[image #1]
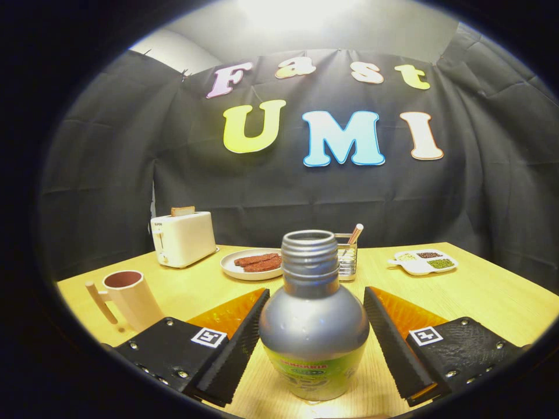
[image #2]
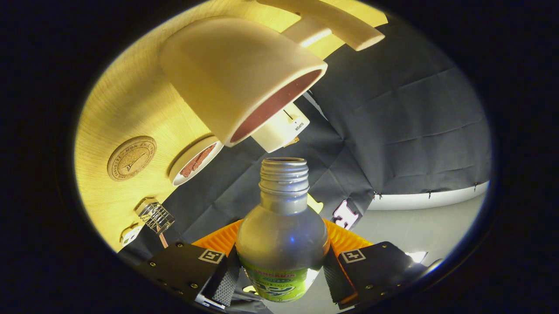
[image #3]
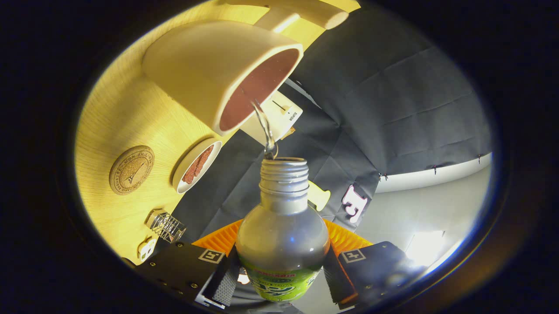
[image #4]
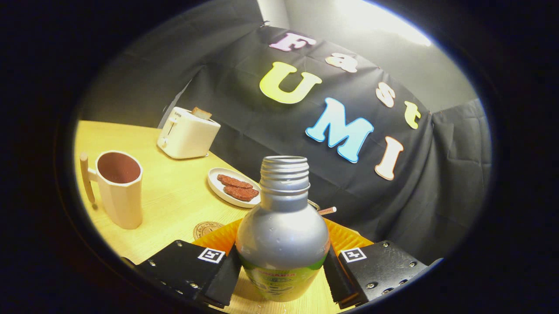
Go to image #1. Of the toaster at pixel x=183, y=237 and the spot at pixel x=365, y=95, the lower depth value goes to the toaster at pixel x=183, y=237.
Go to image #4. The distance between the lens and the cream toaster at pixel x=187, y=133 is 361 millimetres.
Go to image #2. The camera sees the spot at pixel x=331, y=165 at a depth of 994 millimetres.
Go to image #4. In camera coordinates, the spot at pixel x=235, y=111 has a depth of 705 millimetres.
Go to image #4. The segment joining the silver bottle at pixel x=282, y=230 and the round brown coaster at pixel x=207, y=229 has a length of 197 millimetres.
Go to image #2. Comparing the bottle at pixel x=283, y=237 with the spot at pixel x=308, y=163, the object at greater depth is the spot at pixel x=308, y=163.
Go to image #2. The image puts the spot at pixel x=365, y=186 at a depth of 1216 millimetres.
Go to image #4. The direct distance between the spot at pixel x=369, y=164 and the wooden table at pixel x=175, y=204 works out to 842 millimetres.
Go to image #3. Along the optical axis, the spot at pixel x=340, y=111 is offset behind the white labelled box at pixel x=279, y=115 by 596 millimetres.
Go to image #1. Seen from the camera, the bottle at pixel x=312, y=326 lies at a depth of 76 millimetres.
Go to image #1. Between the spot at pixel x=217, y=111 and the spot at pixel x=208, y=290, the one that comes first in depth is the spot at pixel x=208, y=290.
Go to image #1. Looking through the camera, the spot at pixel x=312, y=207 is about 729 millimetres away.
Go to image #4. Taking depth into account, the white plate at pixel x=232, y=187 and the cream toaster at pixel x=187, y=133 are 237 millimetres apart.
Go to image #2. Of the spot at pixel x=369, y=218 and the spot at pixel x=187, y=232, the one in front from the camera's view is the spot at pixel x=187, y=232.
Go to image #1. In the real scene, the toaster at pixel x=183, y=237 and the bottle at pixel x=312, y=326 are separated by 517 millimetres, point to point.
